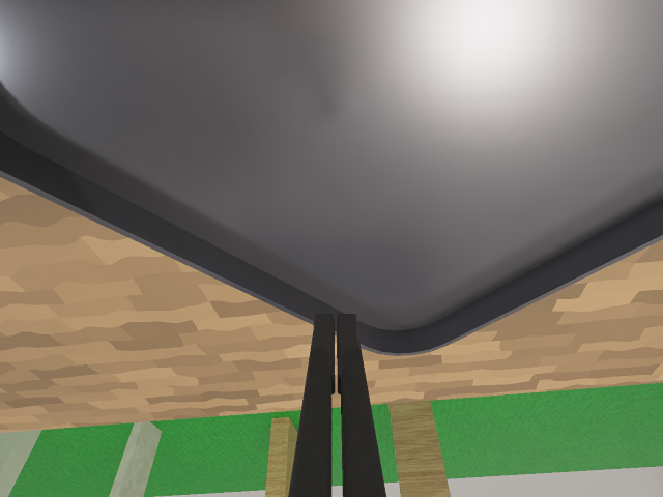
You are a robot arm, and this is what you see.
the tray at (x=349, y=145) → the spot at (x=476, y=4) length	2.8 inches
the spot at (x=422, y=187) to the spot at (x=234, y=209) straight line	3.8 inches
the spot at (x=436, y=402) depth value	99.3 inches
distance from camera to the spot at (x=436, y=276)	9.3 inches
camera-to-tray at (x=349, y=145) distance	6.7 inches
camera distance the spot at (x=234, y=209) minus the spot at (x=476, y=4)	2.5 inches
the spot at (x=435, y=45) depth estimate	5.6 inches
